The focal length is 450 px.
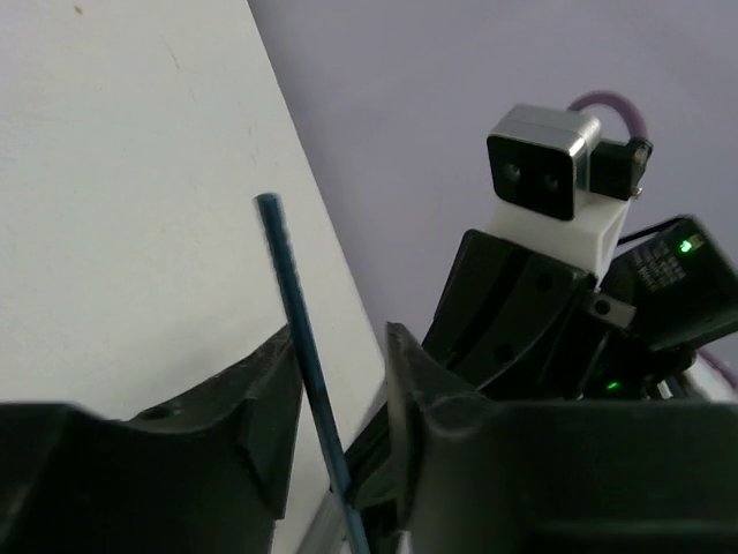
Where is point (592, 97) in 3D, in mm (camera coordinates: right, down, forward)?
(338, -268, 654)

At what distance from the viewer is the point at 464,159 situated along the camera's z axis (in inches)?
28.77

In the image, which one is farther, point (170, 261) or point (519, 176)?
point (170, 261)

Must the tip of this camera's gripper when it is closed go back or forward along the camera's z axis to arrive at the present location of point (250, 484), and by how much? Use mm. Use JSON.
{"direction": "back", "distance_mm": 52}

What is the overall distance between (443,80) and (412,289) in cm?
34.4

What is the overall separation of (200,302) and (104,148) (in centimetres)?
13.8

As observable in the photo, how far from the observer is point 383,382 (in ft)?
2.450

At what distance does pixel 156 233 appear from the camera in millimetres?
356

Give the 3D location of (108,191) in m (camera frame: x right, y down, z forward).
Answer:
(-0.181, -0.065, 0.324)

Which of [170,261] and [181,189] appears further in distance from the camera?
[181,189]

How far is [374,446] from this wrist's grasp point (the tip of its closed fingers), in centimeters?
5.1

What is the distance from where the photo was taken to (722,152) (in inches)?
24.31

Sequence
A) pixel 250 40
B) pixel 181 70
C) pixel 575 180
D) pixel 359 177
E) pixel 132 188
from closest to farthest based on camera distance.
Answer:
1. pixel 575 180
2. pixel 132 188
3. pixel 181 70
4. pixel 250 40
5. pixel 359 177

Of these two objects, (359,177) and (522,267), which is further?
(359,177)

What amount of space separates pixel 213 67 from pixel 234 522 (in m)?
0.549

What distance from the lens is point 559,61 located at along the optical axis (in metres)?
0.668

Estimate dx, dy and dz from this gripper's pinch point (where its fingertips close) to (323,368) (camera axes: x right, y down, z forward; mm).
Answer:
(-40, 91, 410)

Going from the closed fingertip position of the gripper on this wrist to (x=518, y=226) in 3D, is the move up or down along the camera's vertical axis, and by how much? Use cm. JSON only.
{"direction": "up", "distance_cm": 4.2}

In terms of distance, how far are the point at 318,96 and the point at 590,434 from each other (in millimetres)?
800

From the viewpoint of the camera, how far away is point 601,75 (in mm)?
655

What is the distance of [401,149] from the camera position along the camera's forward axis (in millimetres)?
750

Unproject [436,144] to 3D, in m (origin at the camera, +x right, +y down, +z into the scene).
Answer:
(0.124, -0.222, 0.736)

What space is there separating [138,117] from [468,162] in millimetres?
507

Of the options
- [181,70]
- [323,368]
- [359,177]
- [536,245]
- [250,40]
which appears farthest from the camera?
[359,177]

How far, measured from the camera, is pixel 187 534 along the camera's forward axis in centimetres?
6.8

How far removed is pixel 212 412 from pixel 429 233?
2.331 ft

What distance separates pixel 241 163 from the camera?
0.521 m
